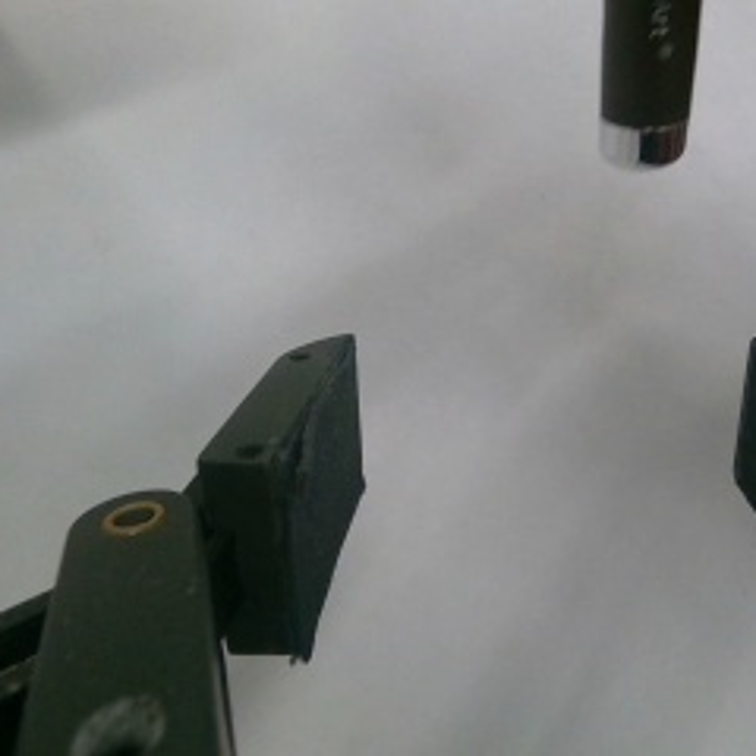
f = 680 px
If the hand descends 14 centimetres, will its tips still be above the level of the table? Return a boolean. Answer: False.
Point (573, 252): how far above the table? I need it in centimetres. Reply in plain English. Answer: Measured up from the table, point (573, 252) is at 0.0 centimetres.
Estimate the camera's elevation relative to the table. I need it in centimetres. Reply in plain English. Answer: The lens's height over the table is 15.6 centimetres.
